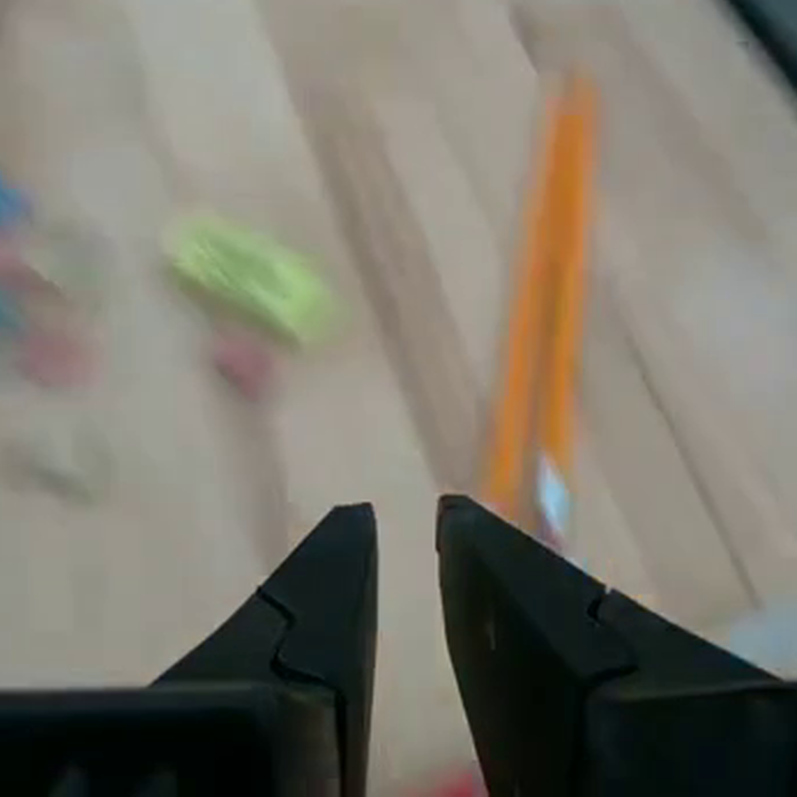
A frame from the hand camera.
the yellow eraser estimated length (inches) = 2.2
